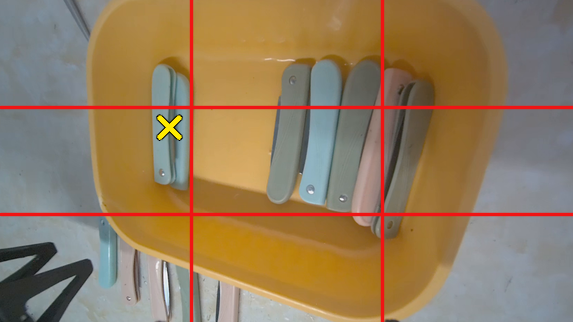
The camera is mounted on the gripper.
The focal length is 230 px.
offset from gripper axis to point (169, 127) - 0.096 metres to the left, 0.041 metres up
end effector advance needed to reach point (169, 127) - 0.143 metres
